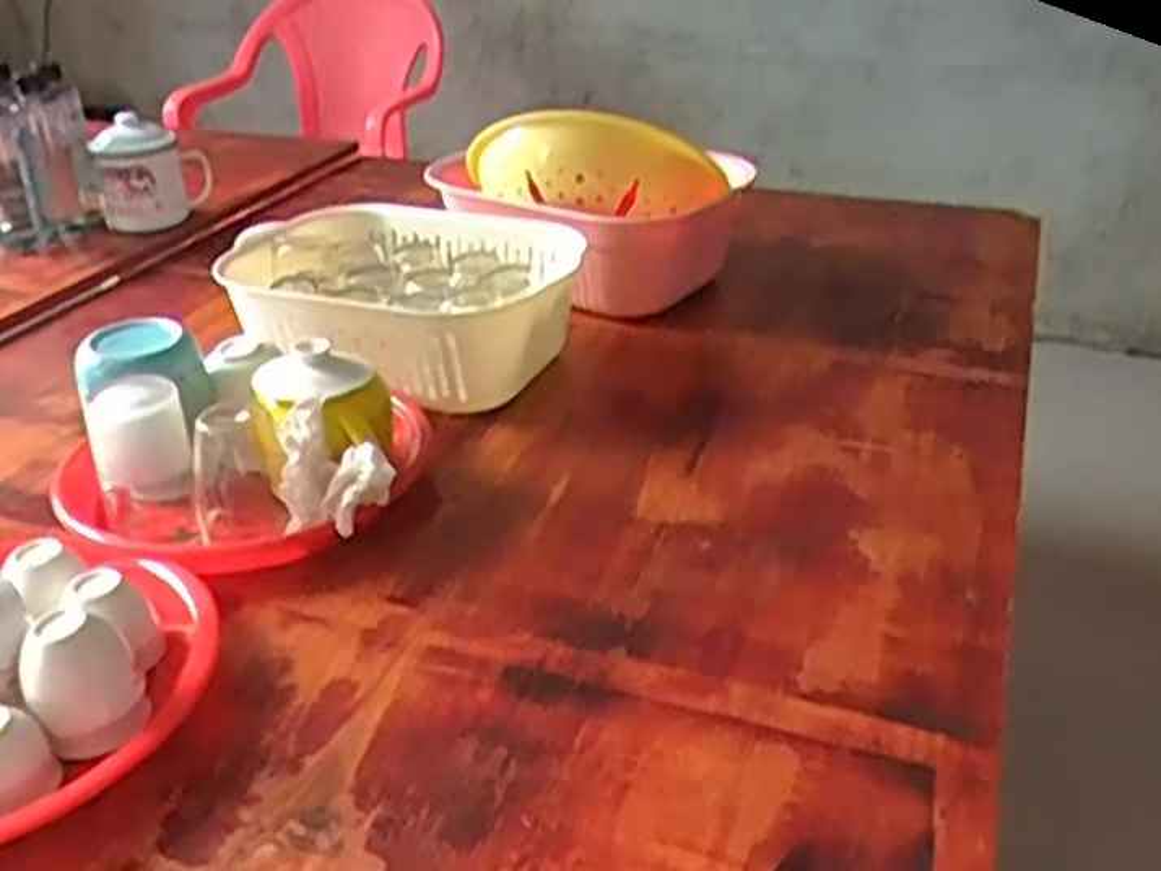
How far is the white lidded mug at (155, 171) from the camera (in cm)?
123.6
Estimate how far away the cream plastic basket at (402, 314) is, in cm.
99.0
